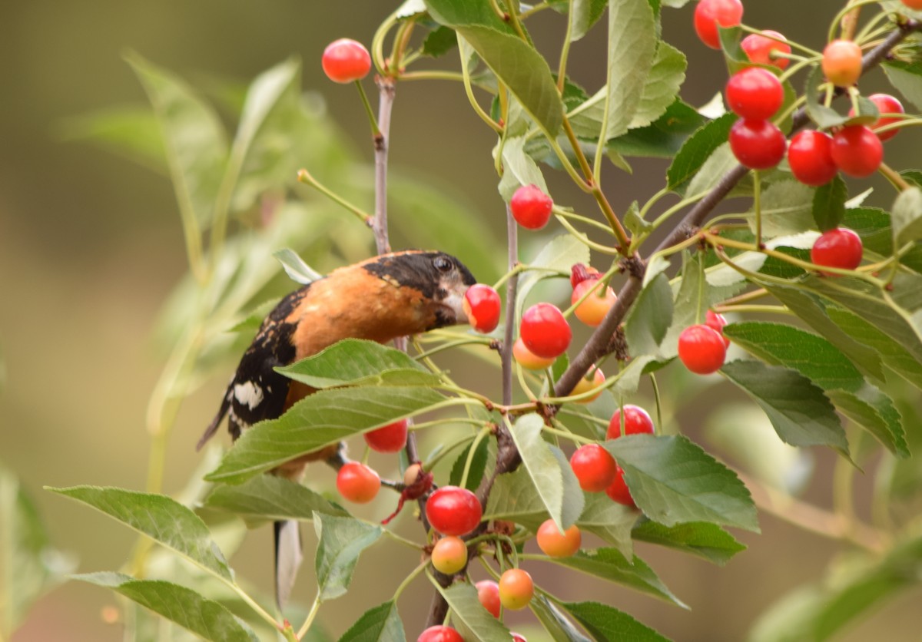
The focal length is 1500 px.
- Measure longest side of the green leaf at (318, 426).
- 3 inches
